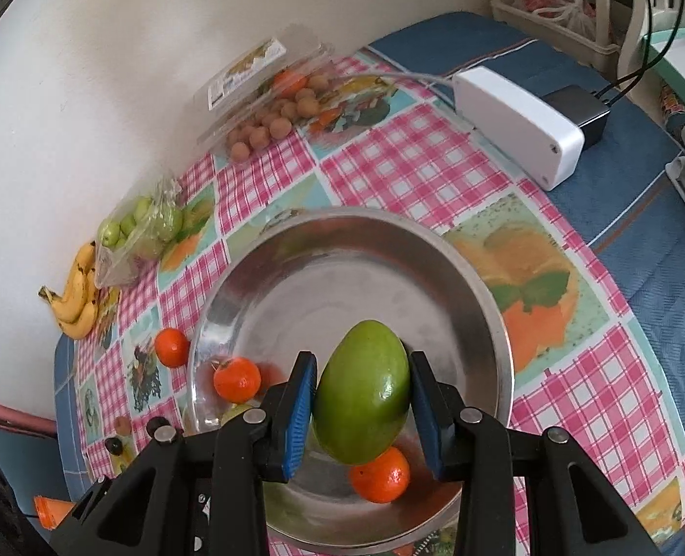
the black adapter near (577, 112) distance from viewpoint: 0.143 m
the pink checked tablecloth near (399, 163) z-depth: 0.233 m
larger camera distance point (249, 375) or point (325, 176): point (325, 176)
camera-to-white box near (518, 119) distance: 0.156 m
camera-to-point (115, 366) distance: 0.334 m
